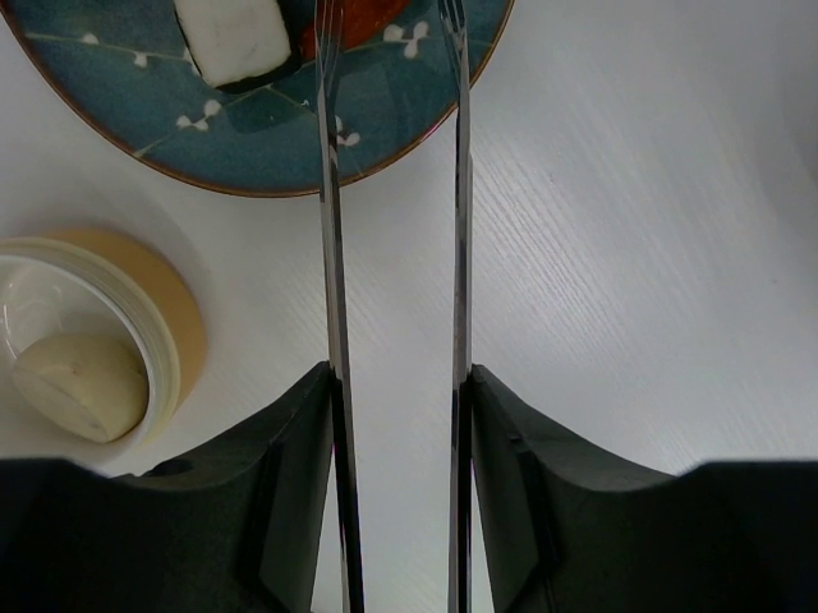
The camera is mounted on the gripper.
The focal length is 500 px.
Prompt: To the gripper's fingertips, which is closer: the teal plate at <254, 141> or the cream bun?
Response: The teal plate

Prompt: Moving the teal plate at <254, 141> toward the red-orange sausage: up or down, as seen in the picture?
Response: Up

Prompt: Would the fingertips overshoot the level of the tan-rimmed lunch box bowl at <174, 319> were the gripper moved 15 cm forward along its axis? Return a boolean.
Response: True

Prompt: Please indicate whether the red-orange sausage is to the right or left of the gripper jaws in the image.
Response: Left

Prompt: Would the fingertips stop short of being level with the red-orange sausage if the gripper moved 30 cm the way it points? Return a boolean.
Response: False

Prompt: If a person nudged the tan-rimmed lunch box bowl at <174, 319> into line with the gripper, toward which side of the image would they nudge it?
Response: Right

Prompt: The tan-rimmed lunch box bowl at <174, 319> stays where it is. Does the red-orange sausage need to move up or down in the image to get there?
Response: Down

